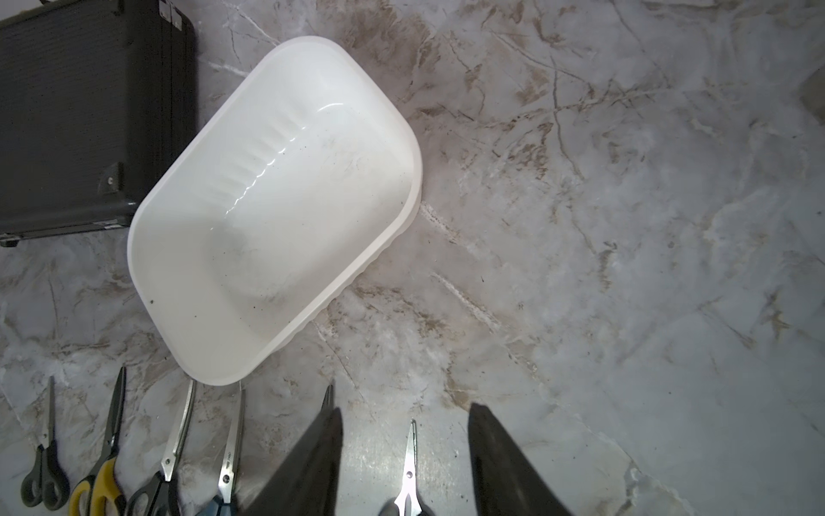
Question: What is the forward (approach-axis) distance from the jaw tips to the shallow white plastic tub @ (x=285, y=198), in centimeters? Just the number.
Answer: 21.6

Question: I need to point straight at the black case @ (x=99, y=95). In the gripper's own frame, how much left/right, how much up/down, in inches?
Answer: left 11.2, up 3.6

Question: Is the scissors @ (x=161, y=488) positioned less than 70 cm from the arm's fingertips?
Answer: Yes

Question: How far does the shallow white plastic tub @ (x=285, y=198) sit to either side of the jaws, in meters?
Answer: left 0.123

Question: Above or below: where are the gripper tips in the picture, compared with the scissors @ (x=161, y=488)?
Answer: Above

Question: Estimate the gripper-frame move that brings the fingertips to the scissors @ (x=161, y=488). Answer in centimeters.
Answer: left 25.4, down 24.5, forward 10.3

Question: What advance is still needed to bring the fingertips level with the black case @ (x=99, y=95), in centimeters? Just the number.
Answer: 23.4

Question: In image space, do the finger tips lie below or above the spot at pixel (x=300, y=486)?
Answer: Above

